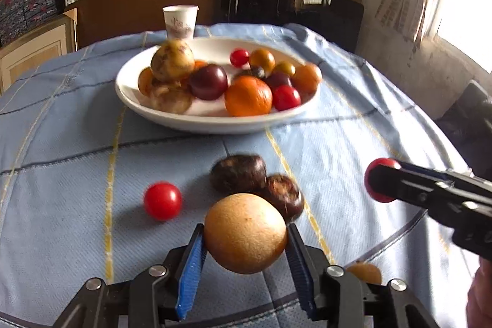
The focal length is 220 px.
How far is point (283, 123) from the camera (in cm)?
24.2
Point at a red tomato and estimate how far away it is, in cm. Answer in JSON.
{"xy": [162, 197], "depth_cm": 13.8}
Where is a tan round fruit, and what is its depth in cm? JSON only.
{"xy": [245, 231], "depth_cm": 10.3}
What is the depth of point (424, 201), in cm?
9.1
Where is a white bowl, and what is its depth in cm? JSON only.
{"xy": [212, 49], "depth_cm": 32.5}
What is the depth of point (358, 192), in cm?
19.3
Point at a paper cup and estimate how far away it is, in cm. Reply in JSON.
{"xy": [180, 18], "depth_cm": 33.3}
